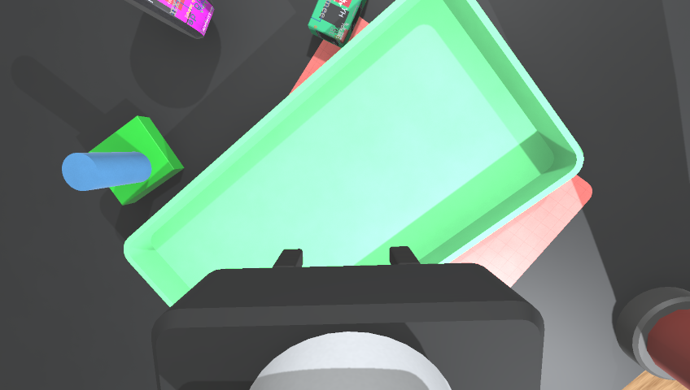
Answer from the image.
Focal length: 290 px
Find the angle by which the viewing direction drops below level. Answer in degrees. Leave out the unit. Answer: 80
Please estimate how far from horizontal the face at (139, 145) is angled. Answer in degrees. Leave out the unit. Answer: 0
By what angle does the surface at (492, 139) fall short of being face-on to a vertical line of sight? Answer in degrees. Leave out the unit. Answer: 0
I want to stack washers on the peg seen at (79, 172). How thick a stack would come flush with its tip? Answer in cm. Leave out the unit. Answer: 6.0
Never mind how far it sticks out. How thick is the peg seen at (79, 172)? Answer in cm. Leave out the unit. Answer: 3.1
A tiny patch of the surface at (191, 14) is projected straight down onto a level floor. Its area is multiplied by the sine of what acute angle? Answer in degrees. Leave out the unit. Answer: 14
